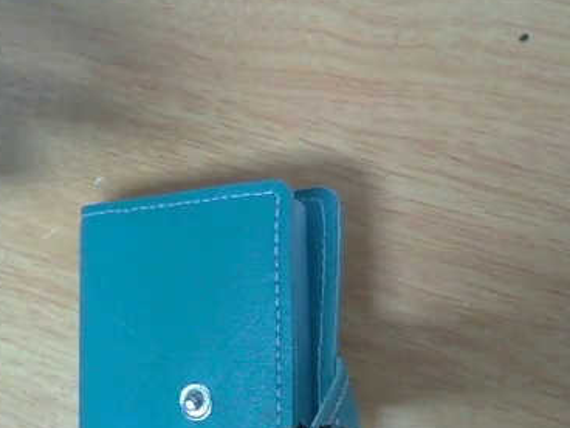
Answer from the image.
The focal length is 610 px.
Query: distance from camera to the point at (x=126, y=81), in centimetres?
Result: 19.3 cm.
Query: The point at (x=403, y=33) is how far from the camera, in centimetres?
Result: 16.8 cm.
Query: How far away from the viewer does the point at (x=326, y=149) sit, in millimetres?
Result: 171 mm.
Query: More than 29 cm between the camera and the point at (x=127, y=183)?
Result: No.
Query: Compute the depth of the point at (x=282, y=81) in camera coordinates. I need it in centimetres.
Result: 17.7 cm.
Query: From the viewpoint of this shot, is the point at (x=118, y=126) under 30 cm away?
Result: Yes.
